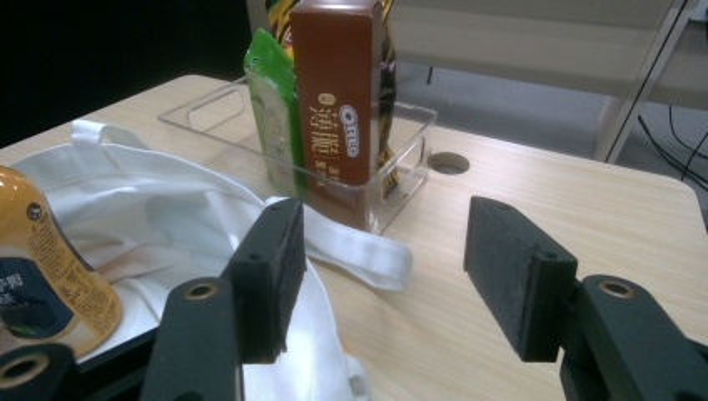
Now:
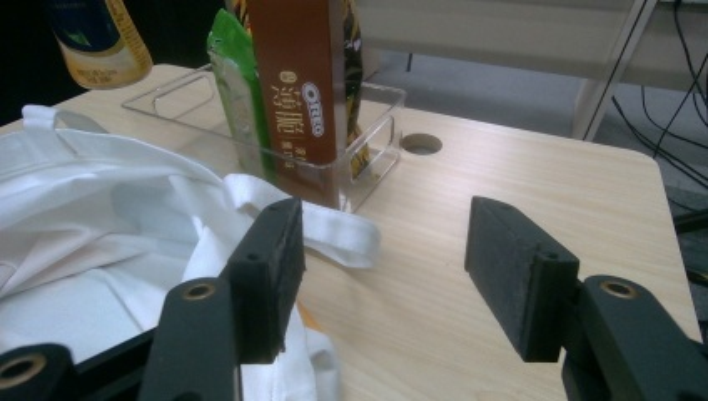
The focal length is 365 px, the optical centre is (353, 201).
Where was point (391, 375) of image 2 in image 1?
out of view
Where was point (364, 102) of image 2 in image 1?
[395, 121]
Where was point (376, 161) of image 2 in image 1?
[405, 180]
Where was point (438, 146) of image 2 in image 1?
[465, 166]
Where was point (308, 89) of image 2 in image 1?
[345, 111]
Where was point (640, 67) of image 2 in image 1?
[668, 86]
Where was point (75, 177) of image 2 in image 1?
[117, 190]
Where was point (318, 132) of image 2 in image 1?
[352, 153]
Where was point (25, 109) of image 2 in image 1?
[75, 123]
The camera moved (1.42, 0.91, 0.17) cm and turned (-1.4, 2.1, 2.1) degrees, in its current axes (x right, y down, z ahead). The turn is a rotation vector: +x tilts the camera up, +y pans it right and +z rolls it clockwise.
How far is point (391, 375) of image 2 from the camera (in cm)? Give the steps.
In image 1: out of view, so can't triangulate
Depth: about 23.1 cm
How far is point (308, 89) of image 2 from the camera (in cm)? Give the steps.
In image 1: (345, 111)
Lens distortion: small
Corrected for the turn = (345, 111) rotated by (1.4, -2.1, -2.1) degrees = (328, 102)
Parallax in x = 328 - 308 = 20 px
Pixels from centre = 328 - 353 = -25 px
Depth = (focal length * move right - pixels from centre * move ahead) / parallax = (365 * 1.42 - (-25) * 0.17) / 20 = (518.3 - (-4.25)) / 20 = 522.55 / 20 = 26.1 cm
